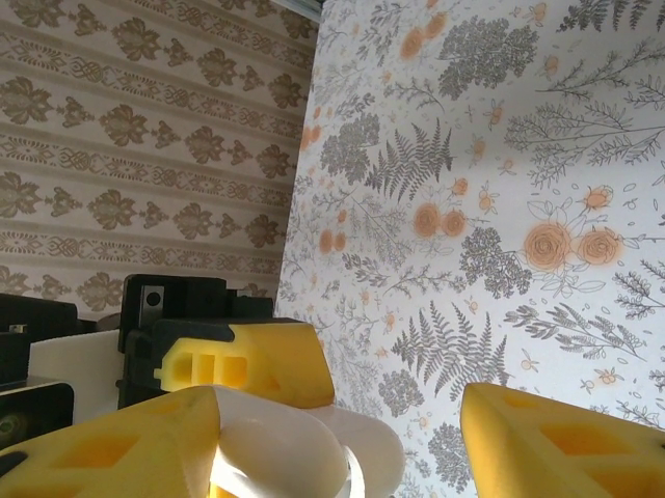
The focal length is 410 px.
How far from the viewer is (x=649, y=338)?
0.278 m

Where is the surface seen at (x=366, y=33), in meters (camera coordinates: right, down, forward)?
(0.047, -0.329, 0.615)

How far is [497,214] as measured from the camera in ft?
1.285

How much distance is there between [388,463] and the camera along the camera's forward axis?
102mm

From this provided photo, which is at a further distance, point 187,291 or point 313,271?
point 313,271

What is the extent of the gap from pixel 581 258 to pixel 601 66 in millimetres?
156

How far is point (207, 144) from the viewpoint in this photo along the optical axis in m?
0.745

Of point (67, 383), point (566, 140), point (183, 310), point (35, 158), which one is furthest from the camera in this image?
point (35, 158)

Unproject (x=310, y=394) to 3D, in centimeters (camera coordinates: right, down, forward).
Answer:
(-0.8, 4.9, 13.4)

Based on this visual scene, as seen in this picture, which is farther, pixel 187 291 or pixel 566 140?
pixel 566 140

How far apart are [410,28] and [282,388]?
0.533 metres

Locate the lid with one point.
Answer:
(281, 451)

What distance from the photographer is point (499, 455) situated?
0.075m

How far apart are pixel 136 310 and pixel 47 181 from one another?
594 mm

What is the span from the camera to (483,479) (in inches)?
3.27

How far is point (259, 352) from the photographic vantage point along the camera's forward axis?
13.1 centimetres

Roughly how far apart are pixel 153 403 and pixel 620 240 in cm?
33.3

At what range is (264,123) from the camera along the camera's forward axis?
796mm
